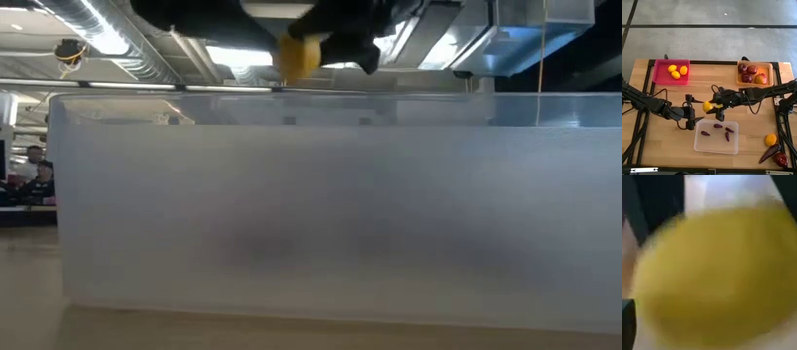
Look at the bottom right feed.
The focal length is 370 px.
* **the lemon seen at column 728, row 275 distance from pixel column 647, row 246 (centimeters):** 4
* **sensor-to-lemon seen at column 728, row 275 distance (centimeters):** 11
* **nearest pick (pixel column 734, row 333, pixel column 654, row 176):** pixel column 734, row 333
